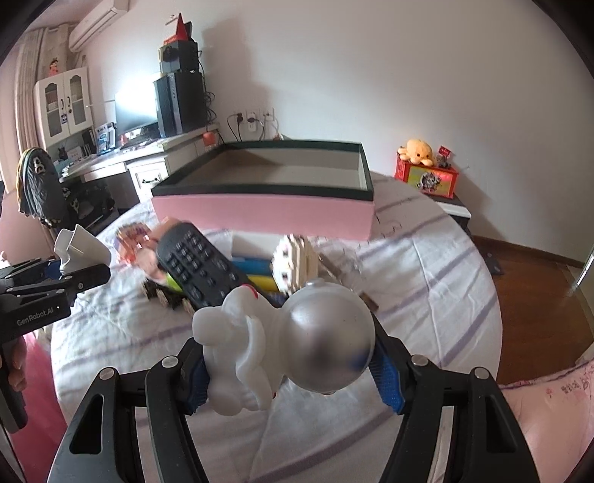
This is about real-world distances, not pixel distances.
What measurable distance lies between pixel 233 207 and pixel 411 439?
0.252 meters

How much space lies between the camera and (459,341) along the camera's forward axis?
133mm

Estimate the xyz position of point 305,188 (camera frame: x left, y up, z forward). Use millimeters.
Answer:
(-8, 52, 227)

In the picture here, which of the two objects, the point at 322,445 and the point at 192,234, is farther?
the point at 192,234

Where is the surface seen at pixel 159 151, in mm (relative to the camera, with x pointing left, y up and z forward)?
(628, 427, 888)

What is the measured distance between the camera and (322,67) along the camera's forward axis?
101.1 cm

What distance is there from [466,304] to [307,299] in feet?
0.549

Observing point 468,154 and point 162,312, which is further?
point 468,154

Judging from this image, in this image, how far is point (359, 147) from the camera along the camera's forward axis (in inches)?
15.50

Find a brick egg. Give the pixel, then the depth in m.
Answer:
(297, 266), 0.158 m

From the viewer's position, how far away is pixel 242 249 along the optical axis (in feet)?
0.647

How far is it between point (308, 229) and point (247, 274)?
0.091 meters

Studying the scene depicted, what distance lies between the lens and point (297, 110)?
3.885ft

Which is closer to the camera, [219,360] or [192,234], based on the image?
[219,360]

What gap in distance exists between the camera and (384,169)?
50.27 inches

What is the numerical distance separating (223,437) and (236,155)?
463 mm

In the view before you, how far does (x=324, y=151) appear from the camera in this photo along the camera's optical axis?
0.415 meters

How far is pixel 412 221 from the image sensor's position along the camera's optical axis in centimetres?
27.1
